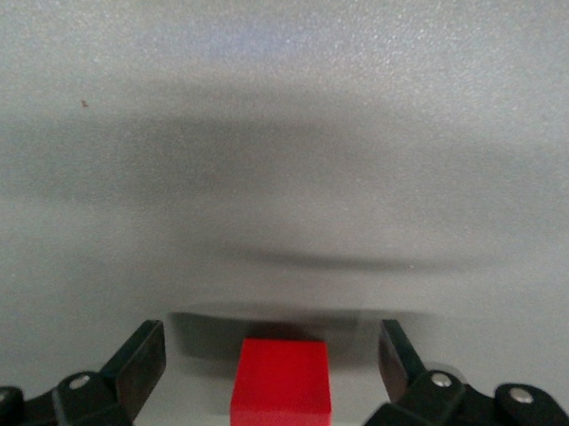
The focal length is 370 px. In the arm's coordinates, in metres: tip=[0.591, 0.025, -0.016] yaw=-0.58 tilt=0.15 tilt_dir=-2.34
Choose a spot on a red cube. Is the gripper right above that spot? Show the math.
Red cube: at (282, 384)
Where the gripper would land: (264, 337)
Gap right in the image ~ 0.009 m
Gap up in the image ~ 0.004 m
Image right, in the arm's axes = (cos(yaw), sin(yaw)) = (cos(-0.58), sin(-0.58)) = (0.836, -0.548)
Image up, in the arm's axes = (-sin(yaw), cos(yaw)) = (0.548, 0.836)
Move = gap right * image right + gap up * image up = 0.009 * (0.836, -0.548) + 0.004 * (0.548, 0.836) = (0.010, -0.002) m
Goal = tip + move = (0.591, 0.025) + (0.010, -0.002) = (0.601, 0.023) m
Distance to move = sqrt(0.010**2 + (-0.002)**2) = 0.010 m
Lined up (within 0.02 m)? 0.010 < 0.02, so yes
